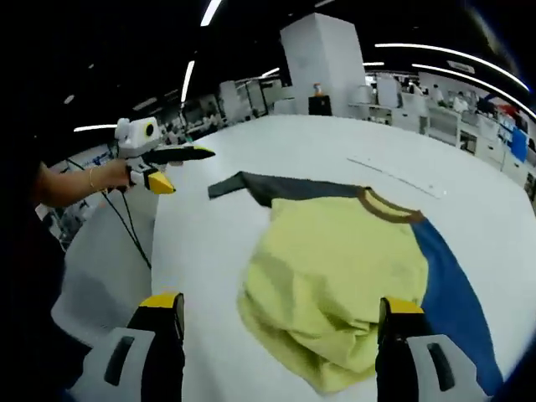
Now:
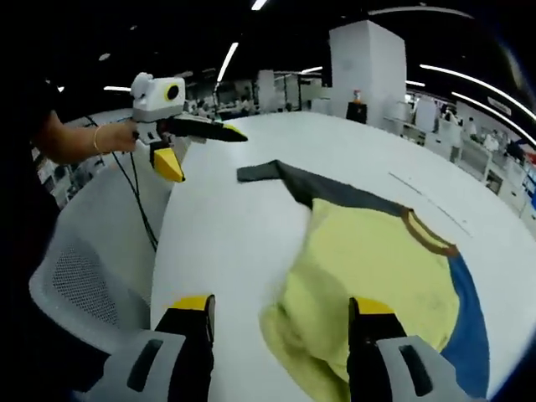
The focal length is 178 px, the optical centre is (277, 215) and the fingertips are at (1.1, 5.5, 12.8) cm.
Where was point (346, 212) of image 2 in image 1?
[301, 205]
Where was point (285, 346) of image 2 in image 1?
[259, 325]
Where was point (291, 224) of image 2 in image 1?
[255, 226]
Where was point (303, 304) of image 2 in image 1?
[264, 288]
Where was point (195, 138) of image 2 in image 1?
[174, 163]
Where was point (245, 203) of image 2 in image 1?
[216, 215]
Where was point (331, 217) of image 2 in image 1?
[285, 212]
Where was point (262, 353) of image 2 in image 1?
[241, 333]
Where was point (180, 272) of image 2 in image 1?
[171, 281]
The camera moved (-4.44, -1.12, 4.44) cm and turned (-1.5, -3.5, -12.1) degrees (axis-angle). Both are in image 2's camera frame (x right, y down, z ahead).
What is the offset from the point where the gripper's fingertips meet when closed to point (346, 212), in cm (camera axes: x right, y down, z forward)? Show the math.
Match in image 1: (301, 205)
Lens distortion: too large to triangulate
Estimated depth ~ 29.0 cm
Right of the camera ~ 11.8 cm
Down from the camera ~ -0.6 cm
From the fingertips = (right, down, depth) - fingertips = (11.8, -0.6, 29.0) - (1.1, 5.5, 12.8) = (10.7, -6.1, 16.2) cm
Would the fingertips close on that exact spot? no
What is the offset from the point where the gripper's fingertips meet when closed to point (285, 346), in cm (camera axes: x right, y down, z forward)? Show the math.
Match in image 1: (259, 325)
Lens distortion: too large to triangulate
Estimated depth ~ 14.0 cm
Right of the camera ~ 0.7 cm
Down from the camera ~ 12.8 cm
From the fingertips = (right, down, depth) - fingertips = (0.7, 12.8, 14.0) - (1.1, 5.5, 12.8) = (-0.4, 7.3, 1.2) cm
Would the fingertips close on that exact spot? no
